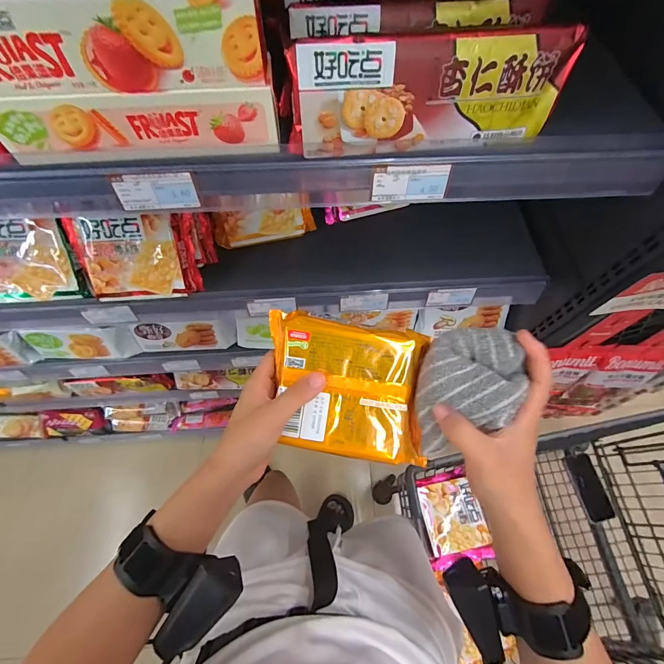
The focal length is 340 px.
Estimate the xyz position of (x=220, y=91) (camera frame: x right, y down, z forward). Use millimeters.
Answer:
(-89, -191, 272)

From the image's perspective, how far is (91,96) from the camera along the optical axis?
0.876 ft

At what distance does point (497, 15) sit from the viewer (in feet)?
0.96

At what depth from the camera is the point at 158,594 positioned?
0.833 ft

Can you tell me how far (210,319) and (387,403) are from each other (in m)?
0.46

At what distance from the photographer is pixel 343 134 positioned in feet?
0.99

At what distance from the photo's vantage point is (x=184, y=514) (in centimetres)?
25.9

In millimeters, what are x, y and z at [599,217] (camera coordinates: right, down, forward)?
(357, -153, 457)

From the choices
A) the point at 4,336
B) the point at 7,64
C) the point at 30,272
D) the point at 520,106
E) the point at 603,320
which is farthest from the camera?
the point at 4,336

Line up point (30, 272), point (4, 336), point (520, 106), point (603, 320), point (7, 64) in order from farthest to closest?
point (4, 336) → point (603, 320) → point (30, 272) → point (520, 106) → point (7, 64)

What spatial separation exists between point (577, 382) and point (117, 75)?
32.31 inches

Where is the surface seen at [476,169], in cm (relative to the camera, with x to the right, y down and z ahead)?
(14.4, -16.1, 34.0)

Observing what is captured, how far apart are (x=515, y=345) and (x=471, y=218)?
444 millimetres

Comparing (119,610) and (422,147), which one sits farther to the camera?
(422,147)

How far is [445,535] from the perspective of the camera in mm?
645

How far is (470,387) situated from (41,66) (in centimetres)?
38.4

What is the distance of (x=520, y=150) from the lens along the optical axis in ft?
1.08

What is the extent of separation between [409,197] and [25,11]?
314 mm

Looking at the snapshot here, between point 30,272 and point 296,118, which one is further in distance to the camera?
point 30,272

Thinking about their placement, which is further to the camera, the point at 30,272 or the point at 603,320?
the point at 603,320

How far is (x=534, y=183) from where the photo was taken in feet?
1.16

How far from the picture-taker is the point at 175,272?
471 millimetres

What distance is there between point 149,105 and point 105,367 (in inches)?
23.55
